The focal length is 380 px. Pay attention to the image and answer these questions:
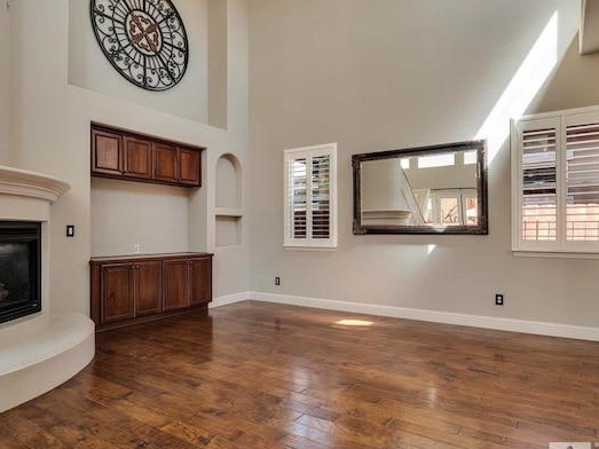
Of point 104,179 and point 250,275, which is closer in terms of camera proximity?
point 104,179

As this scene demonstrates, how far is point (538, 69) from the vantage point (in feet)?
13.2

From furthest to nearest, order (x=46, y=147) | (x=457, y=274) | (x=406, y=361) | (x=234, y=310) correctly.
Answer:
(x=234, y=310) > (x=457, y=274) > (x=46, y=147) > (x=406, y=361)

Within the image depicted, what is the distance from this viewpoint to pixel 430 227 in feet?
15.0

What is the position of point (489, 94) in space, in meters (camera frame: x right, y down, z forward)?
(2.13, -1.45, 4.30)

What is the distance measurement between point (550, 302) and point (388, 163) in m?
2.37

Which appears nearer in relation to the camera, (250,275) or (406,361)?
(406,361)

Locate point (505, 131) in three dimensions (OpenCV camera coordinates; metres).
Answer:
(2.25, -1.02, 4.19)

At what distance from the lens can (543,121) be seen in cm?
396

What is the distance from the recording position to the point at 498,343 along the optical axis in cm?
370

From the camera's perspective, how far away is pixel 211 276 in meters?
5.33

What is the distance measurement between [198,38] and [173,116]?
5.79 ft

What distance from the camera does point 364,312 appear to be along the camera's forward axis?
16.6 ft

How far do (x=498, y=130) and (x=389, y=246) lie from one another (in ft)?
5.94

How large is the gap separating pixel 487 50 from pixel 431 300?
2924 millimetres

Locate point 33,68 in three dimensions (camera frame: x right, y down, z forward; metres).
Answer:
(-2.53, -1.49, 3.69)

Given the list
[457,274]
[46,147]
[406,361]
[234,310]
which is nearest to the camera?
[406,361]

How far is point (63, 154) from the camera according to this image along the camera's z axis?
3.89 m

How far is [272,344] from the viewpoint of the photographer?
3711 millimetres

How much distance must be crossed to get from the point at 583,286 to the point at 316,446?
337 centimetres

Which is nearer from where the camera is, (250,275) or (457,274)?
(457,274)

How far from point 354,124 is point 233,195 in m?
2.23

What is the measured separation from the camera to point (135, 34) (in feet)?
16.8
